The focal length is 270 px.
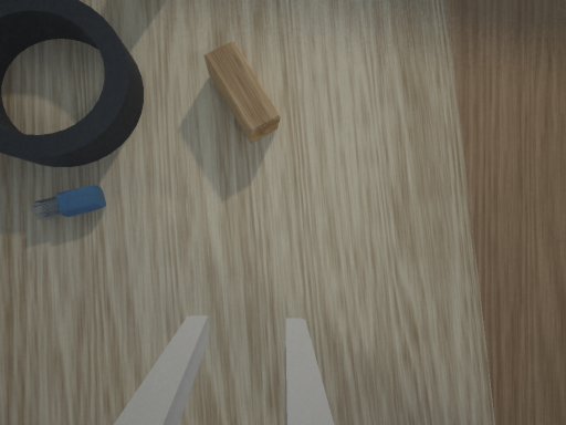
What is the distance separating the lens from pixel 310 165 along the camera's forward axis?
0.20 m

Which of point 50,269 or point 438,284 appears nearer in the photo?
point 50,269

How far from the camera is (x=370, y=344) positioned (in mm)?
197

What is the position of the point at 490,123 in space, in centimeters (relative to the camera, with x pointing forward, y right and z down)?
(22.1, 17.2, -7.4)

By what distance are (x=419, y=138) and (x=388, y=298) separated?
127 millimetres

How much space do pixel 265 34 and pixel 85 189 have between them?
6.59 inches

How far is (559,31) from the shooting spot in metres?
0.23

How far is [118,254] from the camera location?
18.0cm

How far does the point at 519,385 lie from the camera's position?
0.21 meters

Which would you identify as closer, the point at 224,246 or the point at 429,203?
the point at 224,246

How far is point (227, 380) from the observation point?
0.18 meters

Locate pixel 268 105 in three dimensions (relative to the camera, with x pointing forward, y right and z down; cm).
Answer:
(17.3, -1.0, -6.9)

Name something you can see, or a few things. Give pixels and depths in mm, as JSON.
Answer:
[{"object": "plug", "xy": [70, 203], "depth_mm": 167}, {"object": "block", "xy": [242, 91], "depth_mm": 172}]

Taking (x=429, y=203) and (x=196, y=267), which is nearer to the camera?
(x=196, y=267)

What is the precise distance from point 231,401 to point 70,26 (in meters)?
0.27

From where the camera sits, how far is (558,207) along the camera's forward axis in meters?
0.22

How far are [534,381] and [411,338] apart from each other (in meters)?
0.11

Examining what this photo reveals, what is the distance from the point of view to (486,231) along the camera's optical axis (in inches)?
8.46
